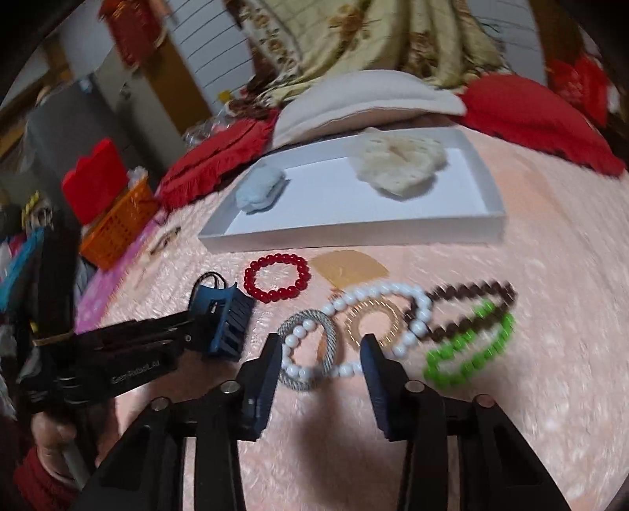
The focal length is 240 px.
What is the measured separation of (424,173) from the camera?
0.211 meters

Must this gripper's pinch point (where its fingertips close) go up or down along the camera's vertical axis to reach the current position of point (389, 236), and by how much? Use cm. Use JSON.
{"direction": "up", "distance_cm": 7.3}

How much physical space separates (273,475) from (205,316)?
0.134 m

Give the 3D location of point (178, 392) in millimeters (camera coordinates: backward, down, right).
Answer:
(-182, 106, -129)

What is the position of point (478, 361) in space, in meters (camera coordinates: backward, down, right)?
(-0.118, 0.050, 0.099)

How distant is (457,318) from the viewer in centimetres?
14.5

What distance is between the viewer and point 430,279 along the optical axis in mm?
172

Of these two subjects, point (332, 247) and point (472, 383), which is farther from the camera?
point (332, 247)

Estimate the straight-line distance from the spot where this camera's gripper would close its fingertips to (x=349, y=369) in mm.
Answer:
36

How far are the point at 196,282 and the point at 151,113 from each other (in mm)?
1698

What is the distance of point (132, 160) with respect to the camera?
105.7 cm

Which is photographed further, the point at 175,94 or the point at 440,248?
the point at 175,94

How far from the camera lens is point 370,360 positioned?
0.102 m

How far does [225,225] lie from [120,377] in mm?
270

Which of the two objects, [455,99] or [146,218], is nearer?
[455,99]

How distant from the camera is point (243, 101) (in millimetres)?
839

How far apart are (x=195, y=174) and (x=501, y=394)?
57.5 cm

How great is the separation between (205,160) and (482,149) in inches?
20.20

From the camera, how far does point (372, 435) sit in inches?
4.69

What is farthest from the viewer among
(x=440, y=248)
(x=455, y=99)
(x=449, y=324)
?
(x=455, y=99)

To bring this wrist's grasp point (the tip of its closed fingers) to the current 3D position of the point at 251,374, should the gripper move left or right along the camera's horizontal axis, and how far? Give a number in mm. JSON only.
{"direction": "left", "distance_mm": 26}

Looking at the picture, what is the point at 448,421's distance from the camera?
0.198 ft

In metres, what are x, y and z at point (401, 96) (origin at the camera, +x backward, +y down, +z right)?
(-0.309, -0.313, 0.145)

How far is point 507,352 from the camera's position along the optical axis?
11.6 centimetres

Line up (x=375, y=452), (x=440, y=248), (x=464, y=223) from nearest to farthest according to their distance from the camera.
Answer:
(x=375, y=452)
(x=464, y=223)
(x=440, y=248)

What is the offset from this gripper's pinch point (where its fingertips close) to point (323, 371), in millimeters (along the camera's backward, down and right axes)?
(-26, 26, 3)

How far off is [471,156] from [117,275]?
0.719 meters
